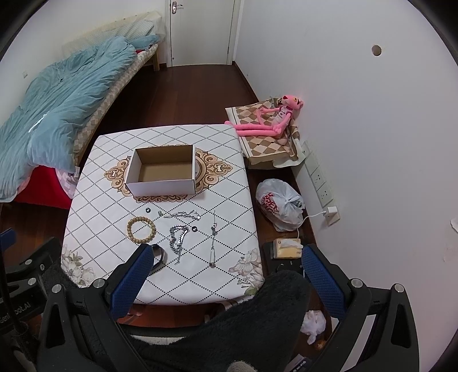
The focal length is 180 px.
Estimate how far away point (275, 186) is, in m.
0.897
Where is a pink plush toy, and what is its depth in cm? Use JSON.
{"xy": [282, 116], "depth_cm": 86.4}
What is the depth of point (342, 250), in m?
0.609
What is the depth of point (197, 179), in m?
0.496
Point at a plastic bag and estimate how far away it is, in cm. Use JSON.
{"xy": [278, 205], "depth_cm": 78.2}
